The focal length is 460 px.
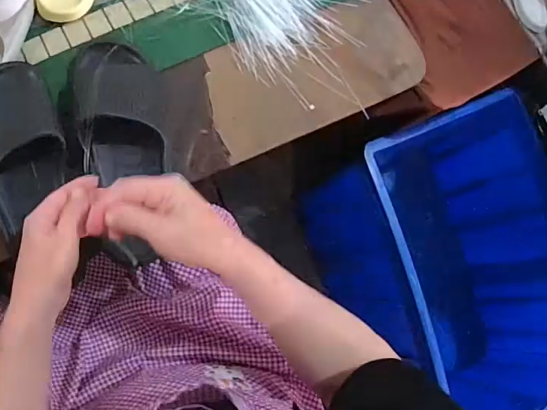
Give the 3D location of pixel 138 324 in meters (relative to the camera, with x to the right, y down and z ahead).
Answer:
(-0.160, 0.148, 0.532)

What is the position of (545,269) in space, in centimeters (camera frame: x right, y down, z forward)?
(63.9, 14.4, 92.1)

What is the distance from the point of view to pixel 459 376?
3.614 feet

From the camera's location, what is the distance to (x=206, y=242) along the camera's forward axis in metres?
0.358

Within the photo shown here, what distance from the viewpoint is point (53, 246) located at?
14.01 inches

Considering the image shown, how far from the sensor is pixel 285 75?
0.597 meters

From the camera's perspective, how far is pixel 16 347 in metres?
0.325

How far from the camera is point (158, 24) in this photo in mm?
555

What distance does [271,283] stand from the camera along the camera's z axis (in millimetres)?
385

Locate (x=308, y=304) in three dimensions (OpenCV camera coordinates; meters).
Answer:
(0.032, 0.085, 0.396)

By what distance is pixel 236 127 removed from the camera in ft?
1.877

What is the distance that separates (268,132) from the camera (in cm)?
58.5
